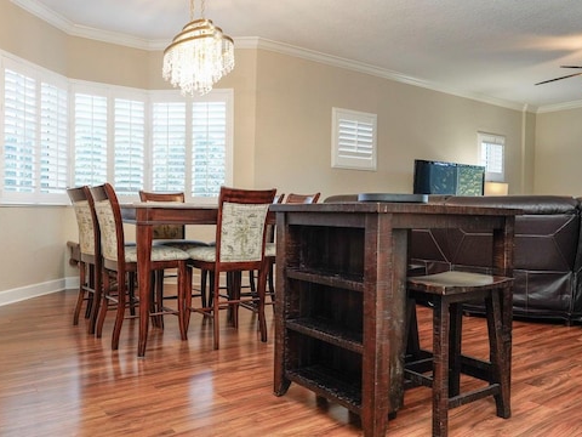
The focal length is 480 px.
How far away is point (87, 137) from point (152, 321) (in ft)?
8.13

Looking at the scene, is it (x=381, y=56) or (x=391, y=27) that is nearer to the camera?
(x=391, y=27)

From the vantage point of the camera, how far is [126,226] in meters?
5.26

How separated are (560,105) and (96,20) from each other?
7.42m

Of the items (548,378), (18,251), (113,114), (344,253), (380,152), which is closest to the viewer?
(344,253)

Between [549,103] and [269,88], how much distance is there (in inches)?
217

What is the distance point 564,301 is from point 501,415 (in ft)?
6.24

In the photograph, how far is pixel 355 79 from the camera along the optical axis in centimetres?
623

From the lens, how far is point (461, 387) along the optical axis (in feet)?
7.41

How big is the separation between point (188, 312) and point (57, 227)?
2.53 metres

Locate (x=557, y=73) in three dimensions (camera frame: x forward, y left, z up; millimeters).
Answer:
(6479, -3636, 1978)

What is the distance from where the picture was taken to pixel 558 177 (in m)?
8.29

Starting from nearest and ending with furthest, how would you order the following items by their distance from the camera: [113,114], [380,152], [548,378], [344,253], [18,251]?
[344,253]
[548,378]
[18,251]
[113,114]
[380,152]

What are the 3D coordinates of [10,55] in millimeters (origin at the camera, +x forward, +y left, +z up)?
(4213, 2440, 1418)

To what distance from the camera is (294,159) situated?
18.6 feet

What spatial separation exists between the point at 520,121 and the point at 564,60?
2.65 meters

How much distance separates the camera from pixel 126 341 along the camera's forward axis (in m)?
3.02

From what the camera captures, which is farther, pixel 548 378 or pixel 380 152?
pixel 380 152

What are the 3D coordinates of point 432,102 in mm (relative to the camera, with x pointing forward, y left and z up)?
(7108, -2108, 1726)

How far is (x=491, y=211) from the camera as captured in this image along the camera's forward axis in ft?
6.07

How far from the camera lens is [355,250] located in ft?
6.40

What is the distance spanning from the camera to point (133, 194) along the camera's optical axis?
209 inches
